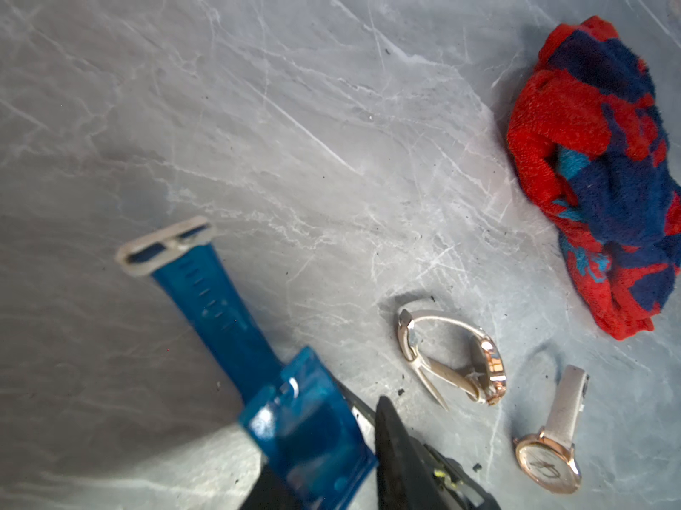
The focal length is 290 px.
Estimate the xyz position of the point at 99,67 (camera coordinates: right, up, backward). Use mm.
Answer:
(-96, 71, -115)

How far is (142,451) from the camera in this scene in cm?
11.1

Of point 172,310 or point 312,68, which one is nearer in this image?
point 172,310

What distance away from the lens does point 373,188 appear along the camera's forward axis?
155 mm

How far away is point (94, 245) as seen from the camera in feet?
0.363

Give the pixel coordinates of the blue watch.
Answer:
(229, 317)

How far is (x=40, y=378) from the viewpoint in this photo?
0.103 meters

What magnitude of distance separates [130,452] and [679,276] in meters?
0.429

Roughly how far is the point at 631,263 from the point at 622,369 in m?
0.093

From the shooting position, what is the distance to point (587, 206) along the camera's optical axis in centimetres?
16.8

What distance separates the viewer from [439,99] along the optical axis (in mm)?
176

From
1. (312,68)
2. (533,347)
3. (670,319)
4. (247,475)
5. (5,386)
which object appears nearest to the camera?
(5,386)

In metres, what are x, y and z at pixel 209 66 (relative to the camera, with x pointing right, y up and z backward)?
(-0.059, 0.080, -0.130)

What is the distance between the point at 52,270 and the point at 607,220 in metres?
0.270

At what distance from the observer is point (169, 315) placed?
11.8 cm

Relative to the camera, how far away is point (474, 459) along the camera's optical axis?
16.6 cm

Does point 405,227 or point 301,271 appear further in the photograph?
point 405,227

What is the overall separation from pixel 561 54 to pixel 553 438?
22.3 cm
